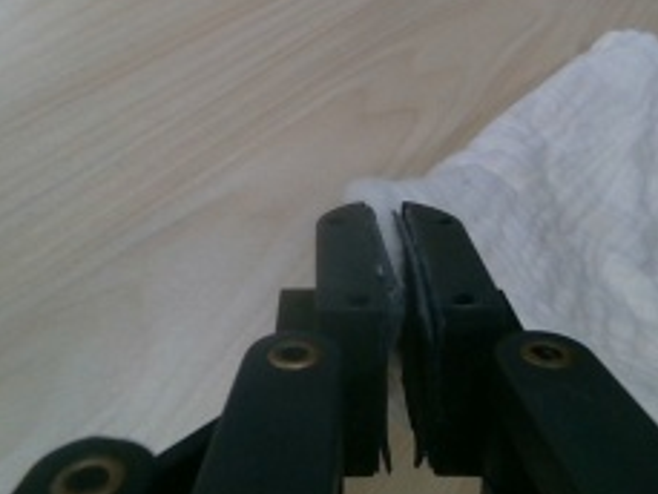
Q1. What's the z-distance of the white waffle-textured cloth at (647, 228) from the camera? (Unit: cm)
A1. 20.3 centimetres.

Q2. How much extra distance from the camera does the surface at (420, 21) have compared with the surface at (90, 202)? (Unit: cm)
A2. 9.0 centimetres.

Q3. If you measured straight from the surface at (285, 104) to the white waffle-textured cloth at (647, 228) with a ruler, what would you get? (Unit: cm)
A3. 13.4 centimetres.

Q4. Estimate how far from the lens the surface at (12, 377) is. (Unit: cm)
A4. 16.5 centimetres.

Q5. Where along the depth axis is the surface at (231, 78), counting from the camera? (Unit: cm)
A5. 23.7 centimetres.

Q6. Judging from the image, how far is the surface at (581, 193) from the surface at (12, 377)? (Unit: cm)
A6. 17.9 centimetres.

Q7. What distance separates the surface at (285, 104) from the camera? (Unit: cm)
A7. 23.8 centimetres.

